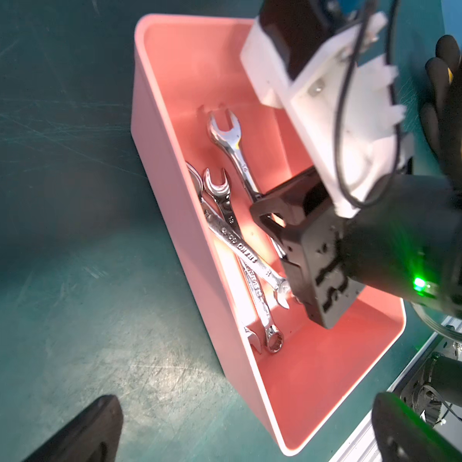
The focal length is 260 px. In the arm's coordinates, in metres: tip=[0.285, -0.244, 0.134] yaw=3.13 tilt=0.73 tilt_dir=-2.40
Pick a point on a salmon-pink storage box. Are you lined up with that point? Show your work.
Salmon-pink storage box: pixel (293, 385)
Where the gripper would land if lowered vertically: (164, 309)
Gap right in the image ~ 0.092 m
Gap up in the image ~ -0.064 m
Image right, in the arm's axes = (cos(yaw), sin(yaw)) = (cos(3.13), sin(3.13)) = (-1.000, 0.012)
Image up, in the arm's axes = (-sin(yaw), cos(yaw)) = (-0.012, -1.000)
Move = gap right * image right + gap up * image up = 0.092 * (-1.000, 0.012) + (-0.064) * (-0.012, -1.000) = (-0.091, 0.065) m
Target = tip + move = (0.285, -0.244) + (-0.091, 0.065) = (0.194, -0.179) m
Distance to move = sqrt((-0.091)**2 + 0.065**2) = 0.112 m
Lined up (within 0.02 m)? 0.112 >= 0.02, so no
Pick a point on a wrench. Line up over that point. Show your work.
Wrench: pixel (218, 191)
Where the gripper would land if lowered vertically: (164, 309)
Gap right in the image ~ 0.042 m
Gap up in the image ~ 0.085 m
Image right, in the arm's axes = (cos(yaw), sin(yaw)) = (cos(3.13), sin(3.13)) = (-1.000, 0.012)
Image up, in the arm's axes = (-sin(yaw), cos(yaw)) = (-0.012, -1.000)
Move = gap right * image right + gap up * image up = 0.042 * (-1.000, 0.012) + 0.085 * (-0.012, -1.000) = (-0.043, -0.084) m
Target = tip + move = (0.285, -0.244) + (-0.043, -0.084) = (0.242, -0.328) m
Distance to move = sqrt((-0.043)**2 + (-0.084)**2) = 0.094 m
Lined up to begin with (within 0.02 m)? 0.094 >= 0.02, so no
